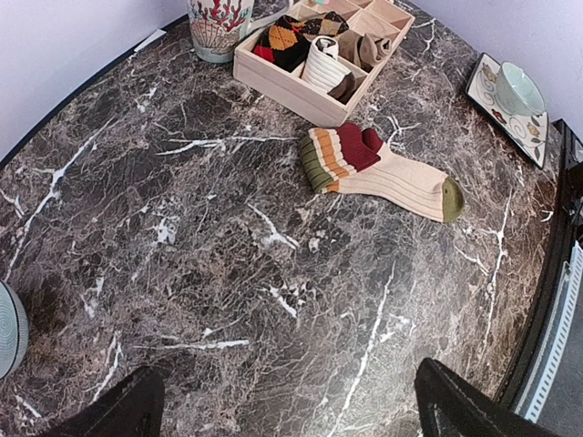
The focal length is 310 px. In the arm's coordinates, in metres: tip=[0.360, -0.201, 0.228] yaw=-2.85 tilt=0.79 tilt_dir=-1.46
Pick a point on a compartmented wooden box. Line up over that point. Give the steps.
Compartmented wooden box: pixel (271, 77)
Where the gripper would land: (252, 348)
Error right in the image ≈ 0.012 m
Error up in the image ≈ 0.302 m
Image right, in the arm's axes = (cos(yaw), sin(yaw)) = (cos(-2.85), sin(-2.85)) = (-0.958, -0.287)
Image up, in the arm's axes = (-sin(yaw), cos(yaw)) = (0.287, -0.958)
Move = error right · image right + error up · image up = 0.012 · (-0.958, -0.287) + 0.302 · (0.287, -0.958) = (0.075, -0.293) m
Goal = tip + move = (0.360, -0.201) + (0.075, -0.293) = (0.435, -0.494) m
Distance to move = √(0.075² + (-0.293)²) = 0.302 m
Lined up to begin with (within 0.02 m)? 0.302 ≥ 0.02, so no
